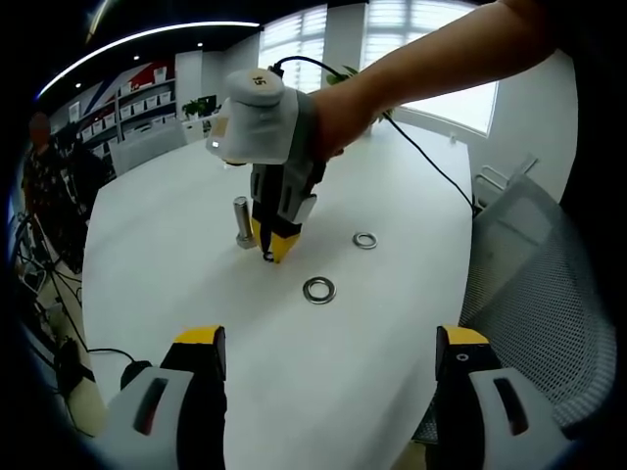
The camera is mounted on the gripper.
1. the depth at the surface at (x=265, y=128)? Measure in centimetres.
12.5cm or so.
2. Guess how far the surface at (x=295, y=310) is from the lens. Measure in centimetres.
Roughly 20.2cm.
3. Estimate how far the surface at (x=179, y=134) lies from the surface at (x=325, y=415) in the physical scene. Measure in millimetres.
They're about 1143mm apart.
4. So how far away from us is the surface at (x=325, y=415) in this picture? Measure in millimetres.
That's 122mm.
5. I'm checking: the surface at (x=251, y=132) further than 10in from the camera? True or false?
False.
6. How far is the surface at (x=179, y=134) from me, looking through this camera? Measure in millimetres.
About 741mm from the camera.
